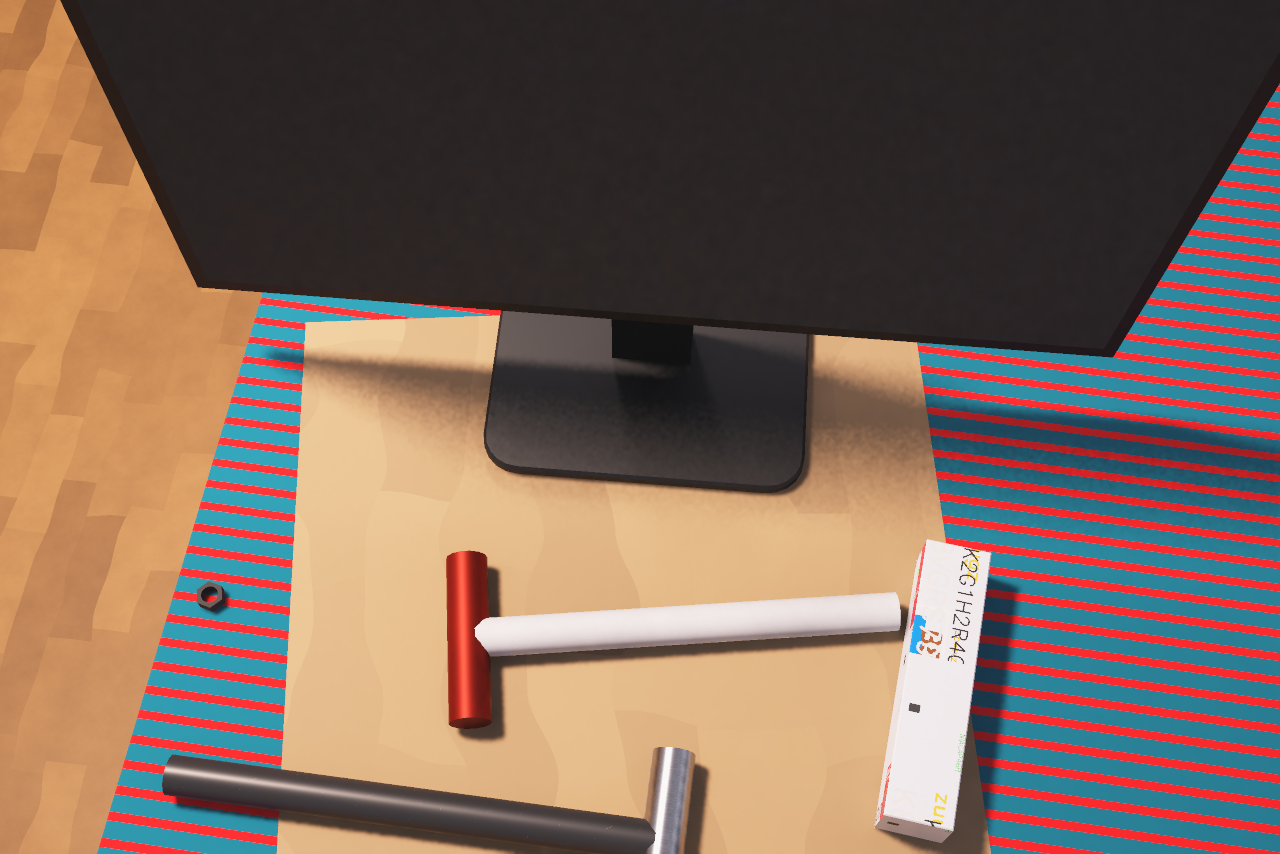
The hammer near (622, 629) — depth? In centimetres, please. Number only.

96.8

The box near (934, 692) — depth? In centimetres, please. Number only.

93.8

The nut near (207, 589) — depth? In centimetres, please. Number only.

99.7

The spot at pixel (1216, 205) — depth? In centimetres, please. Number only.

114.4

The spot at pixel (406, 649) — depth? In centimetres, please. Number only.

98.6

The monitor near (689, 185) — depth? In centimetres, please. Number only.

85.9

